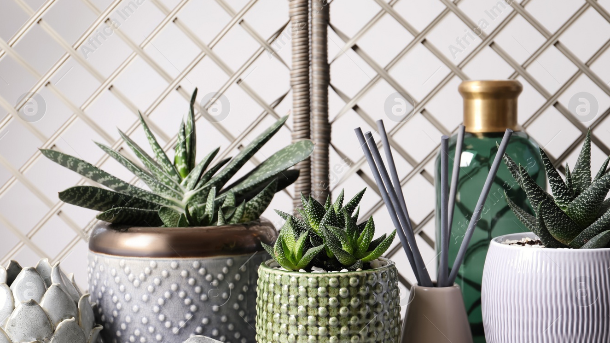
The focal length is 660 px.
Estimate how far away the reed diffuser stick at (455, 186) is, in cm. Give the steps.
Opposite edges: (462, 124), (447, 230)
Physical size ≈ 10.3 cm
Size in the image = sqrt((462 - 447)^2 + (230 - 124)^2) = 107 px
Distance = focal length * physical size / size in the image = 660 * 10.3 / 107 = 63.5 cm
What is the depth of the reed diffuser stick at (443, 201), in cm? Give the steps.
Opposite edges: (445, 135), (442, 286)
Physical size ≈ 14.5 cm
Size in the image = sqrt((445 - 442)^2 + (286 - 135)^2) = 151 px
Distance = focal length * physical size / size in the image = 660 * 14.5 / 151 = 63.4 cm
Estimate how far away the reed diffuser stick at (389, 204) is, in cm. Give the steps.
Opposite edges: (356, 127), (420, 281)
Physical size ≈ 15.6 cm
Size in the image = sqrt((420 - 356)^2 + (281 - 127)^2) = 167 px
Distance = focal length * physical size / size in the image = 660 * 15.6 / 167 = 61.7 cm
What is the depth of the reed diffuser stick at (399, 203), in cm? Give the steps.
Opposite edges: (369, 131), (428, 286)
Physical size ≈ 15.7 cm
Size in the image = sqrt((428 - 369)^2 + (286 - 131)^2) = 166 px
Distance = focal length * physical size / size in the image = 660 * 15.7 / 166 = 62.4 cm
